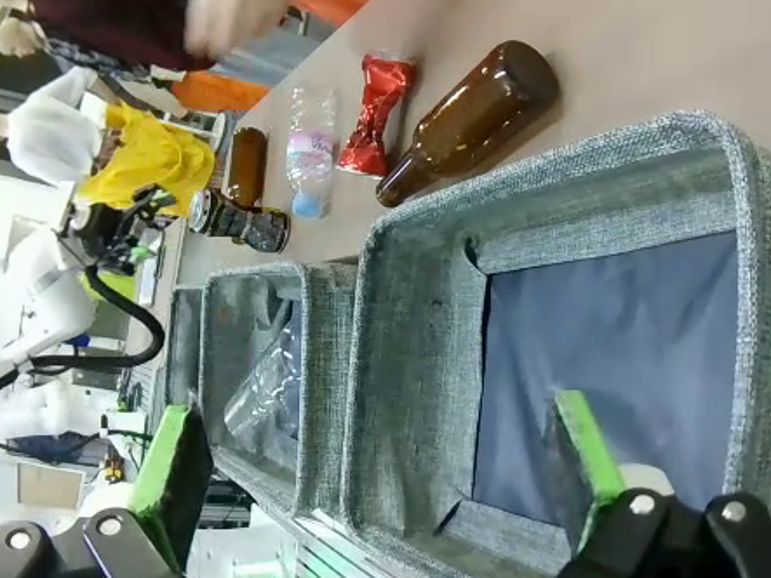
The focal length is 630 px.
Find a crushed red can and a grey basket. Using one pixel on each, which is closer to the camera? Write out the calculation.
Crushed red can: at (388, 73), depth ≈ 58.8 cm
Grey basket: at (672, 178), depth ≈ 28.1 cm
Comparison: 28.1 < 58.8
Closer to the camera: grey basket
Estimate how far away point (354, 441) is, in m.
0.41
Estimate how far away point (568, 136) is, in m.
0.40
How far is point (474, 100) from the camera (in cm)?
42.3
